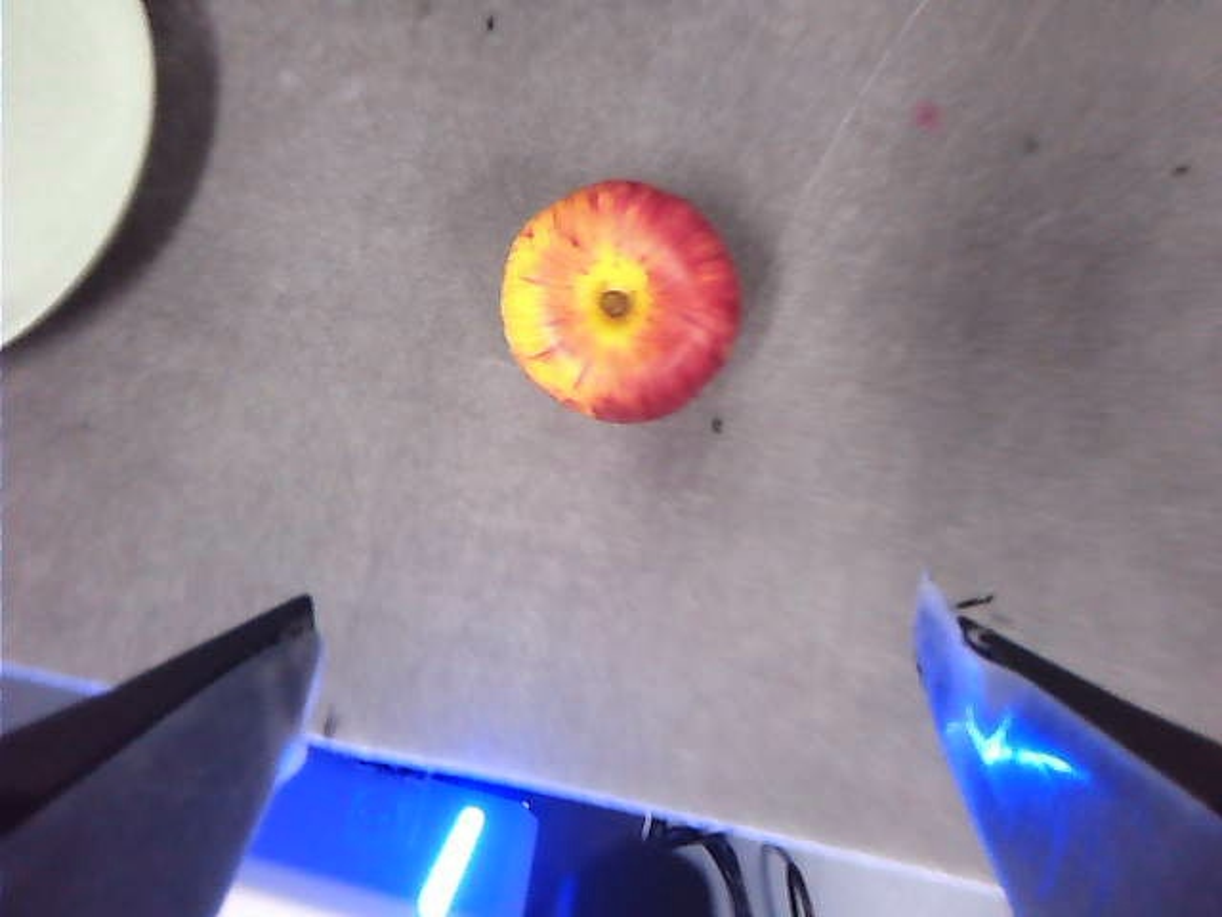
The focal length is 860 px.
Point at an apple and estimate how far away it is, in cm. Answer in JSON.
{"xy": [621, 281], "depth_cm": 24.2}
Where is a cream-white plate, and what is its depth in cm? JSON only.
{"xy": [79, 56], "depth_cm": 30.8}
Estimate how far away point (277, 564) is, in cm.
29.4
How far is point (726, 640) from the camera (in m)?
0.292
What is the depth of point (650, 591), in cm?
29.4
